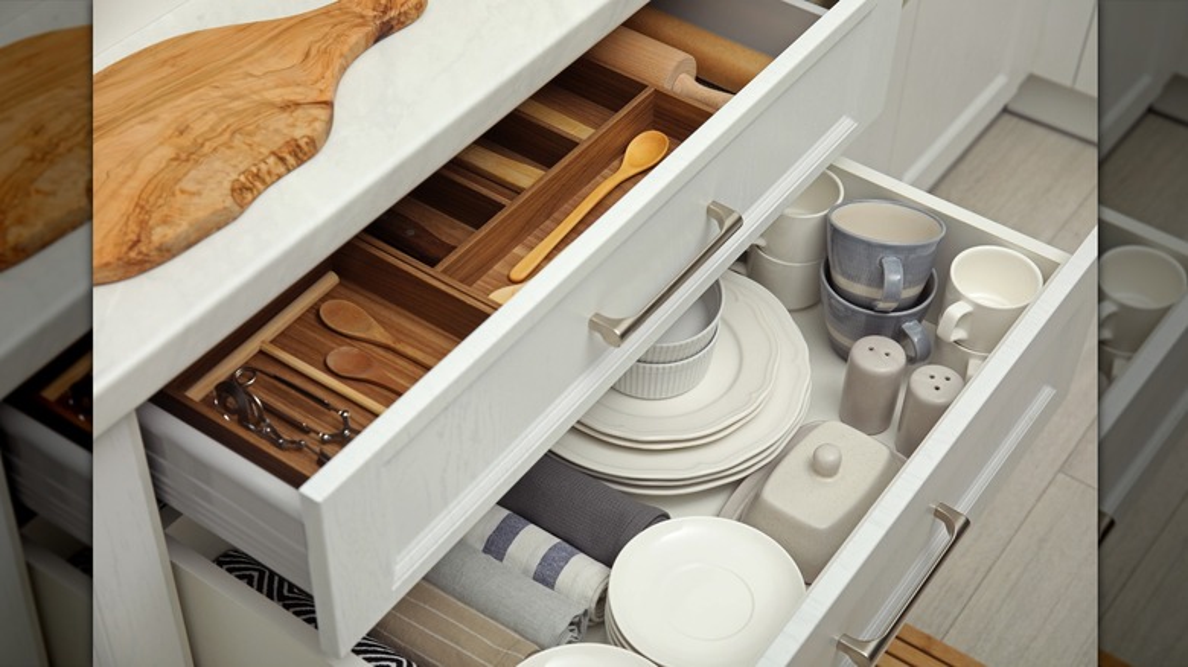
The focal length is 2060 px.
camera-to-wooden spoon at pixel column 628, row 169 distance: 6.2 ft
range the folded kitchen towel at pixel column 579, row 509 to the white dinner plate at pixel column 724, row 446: 0.6 ft
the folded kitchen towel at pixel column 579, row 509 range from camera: 6.4 ft
